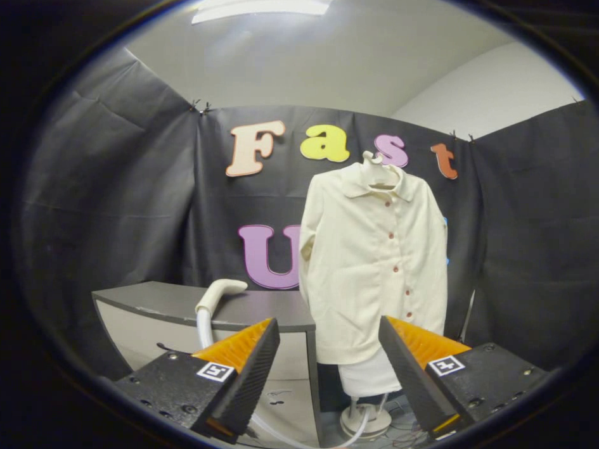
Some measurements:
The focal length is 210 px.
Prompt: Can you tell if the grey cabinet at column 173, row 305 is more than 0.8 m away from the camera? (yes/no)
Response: No.

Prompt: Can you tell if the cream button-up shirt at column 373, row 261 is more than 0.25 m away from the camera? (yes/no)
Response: Yes.

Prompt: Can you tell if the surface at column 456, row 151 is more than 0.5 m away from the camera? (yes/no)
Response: Yes.

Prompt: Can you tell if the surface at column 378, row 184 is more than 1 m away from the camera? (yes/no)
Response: No.

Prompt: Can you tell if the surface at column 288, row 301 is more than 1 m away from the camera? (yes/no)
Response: No.

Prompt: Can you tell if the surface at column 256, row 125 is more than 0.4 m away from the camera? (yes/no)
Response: Yes.

